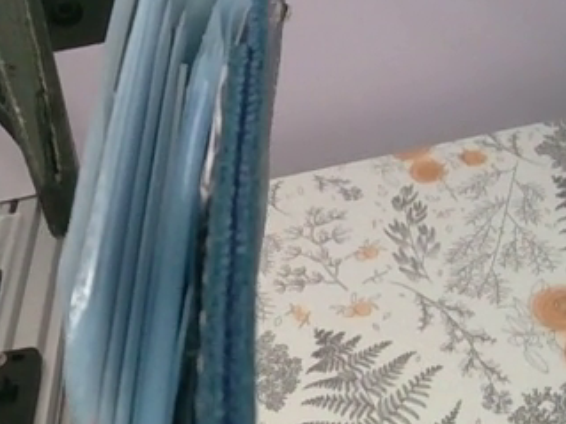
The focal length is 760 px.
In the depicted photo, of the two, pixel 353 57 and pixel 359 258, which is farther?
pixel 353 57

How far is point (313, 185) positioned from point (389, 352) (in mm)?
197

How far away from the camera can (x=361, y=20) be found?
2.180 feet

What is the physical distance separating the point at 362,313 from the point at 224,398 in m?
0.512

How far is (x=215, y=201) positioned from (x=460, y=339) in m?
0.490

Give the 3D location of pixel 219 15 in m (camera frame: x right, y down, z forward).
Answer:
(-0.007, -0.021, 0.082)

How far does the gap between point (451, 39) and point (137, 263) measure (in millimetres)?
654

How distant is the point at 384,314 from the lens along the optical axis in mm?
564

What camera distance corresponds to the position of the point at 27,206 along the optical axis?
73.7 cm

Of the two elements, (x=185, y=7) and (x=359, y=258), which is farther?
(x=359, y=258)

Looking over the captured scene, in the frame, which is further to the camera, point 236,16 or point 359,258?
point 359,258

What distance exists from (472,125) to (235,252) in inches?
27.62

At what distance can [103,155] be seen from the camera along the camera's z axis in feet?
0.236

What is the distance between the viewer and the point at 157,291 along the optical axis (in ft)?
0.223

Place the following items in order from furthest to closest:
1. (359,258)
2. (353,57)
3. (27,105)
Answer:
(353,57)
(359,258)
(27,105)

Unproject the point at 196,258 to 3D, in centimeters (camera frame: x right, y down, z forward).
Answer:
(-0.8, 0.4, 7.1)

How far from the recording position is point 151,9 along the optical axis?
0.079 metres

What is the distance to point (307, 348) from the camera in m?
0.552

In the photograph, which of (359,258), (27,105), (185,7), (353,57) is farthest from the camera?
(353,57)

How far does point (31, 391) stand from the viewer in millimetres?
546

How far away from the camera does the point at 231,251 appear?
69 mm

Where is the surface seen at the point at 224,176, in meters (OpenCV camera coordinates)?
(-0.006, -0.003, 0.072)
